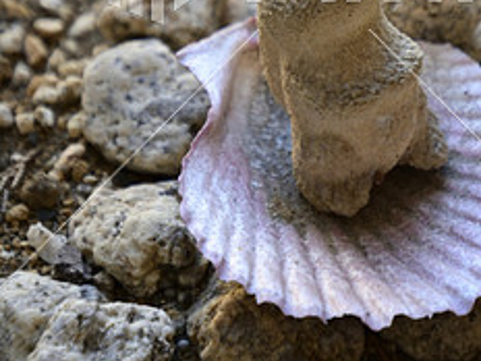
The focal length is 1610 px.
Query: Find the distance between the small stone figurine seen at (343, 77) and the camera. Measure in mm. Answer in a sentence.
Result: The depth of the small stone figurine seen at (343, 77) is 444 millimeters.
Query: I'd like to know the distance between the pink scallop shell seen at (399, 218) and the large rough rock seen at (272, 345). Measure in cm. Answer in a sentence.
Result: The distance separating the pink scallop shell seen at (399, 218) and the large rough rock seen at (272, 345) is roughly 5.2 centimeters.
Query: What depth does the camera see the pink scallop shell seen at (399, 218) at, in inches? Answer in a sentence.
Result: The estimated depth of the pink scallop shell seen at (399, 218) from the camera is 18.0 inches.
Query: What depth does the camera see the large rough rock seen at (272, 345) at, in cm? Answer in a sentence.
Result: The distance between the lens and the large rough rock seen at (272, 345) is 43.3 centimeters.
